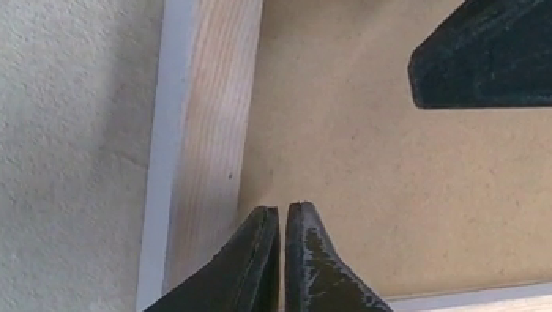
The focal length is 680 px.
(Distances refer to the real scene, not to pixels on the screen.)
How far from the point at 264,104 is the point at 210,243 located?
0.034m

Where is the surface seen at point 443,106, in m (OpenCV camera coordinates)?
(0.030, -0.009, 0.120)

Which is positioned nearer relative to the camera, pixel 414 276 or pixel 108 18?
pixel 108 18

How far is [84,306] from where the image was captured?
0.165 meters

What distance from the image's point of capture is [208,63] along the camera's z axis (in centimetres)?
13.8

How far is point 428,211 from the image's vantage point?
0.607ft

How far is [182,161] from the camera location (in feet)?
0.470

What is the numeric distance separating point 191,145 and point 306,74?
0.034 metres

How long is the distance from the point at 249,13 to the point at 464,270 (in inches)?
4.13

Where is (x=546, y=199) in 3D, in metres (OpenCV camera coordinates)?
(0.082, 0.013, 0.201)

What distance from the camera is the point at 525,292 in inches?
8.02

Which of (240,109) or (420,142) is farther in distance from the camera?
(420,142)

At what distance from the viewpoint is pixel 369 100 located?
0.167 metres

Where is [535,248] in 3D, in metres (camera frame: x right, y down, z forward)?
(0.080, 0.028, 0.206)

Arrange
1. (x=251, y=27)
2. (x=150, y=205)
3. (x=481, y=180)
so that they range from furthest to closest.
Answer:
(x=481, y=180)
(x=150, y=205)
(x=251, y=27)

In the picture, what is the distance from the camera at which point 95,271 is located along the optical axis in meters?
0.163

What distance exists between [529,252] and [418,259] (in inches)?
1.63

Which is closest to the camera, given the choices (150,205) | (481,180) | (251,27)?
(251,27)

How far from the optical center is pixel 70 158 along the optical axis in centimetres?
15.3

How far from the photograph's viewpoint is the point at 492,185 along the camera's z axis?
192mm

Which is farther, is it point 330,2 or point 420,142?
point 420,142

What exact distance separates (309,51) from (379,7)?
21 mm
